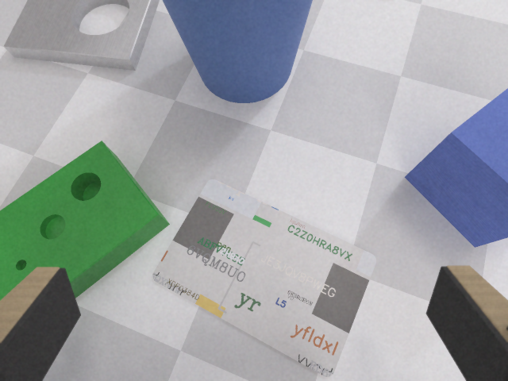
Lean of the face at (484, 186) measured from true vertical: 0 deg
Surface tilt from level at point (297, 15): 83 deg
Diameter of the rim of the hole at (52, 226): 1.1 cm
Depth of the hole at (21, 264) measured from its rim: 0.4 cm
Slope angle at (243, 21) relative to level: 83 deg
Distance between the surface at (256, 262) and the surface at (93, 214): 7.3 cm
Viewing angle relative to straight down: 20 deg
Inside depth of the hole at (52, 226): 0.4 cm
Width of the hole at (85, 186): 1.3 cm
